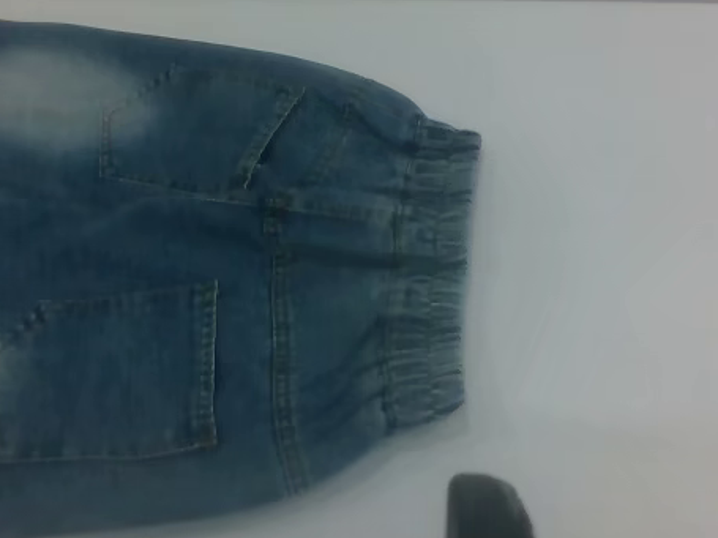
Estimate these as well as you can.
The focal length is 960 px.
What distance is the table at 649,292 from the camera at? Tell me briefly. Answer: I'd estimate 21 inches.
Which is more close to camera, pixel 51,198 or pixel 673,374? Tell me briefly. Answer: Should be pixel 673,374.
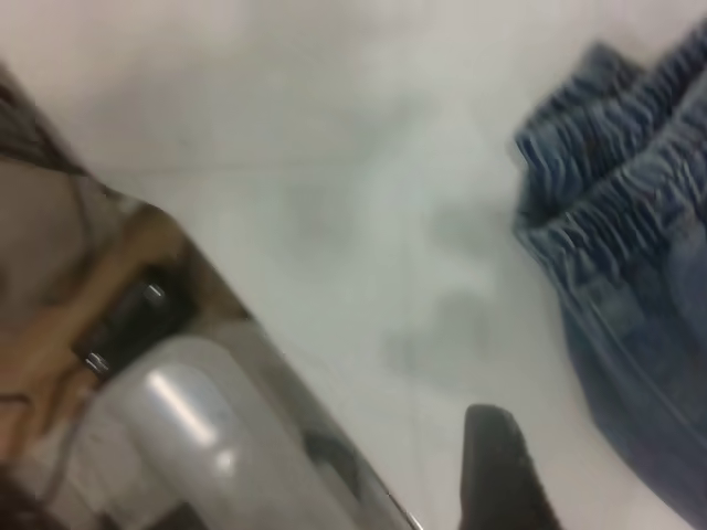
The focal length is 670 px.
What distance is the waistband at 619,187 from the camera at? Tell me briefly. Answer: I'd estimate 13 inches.
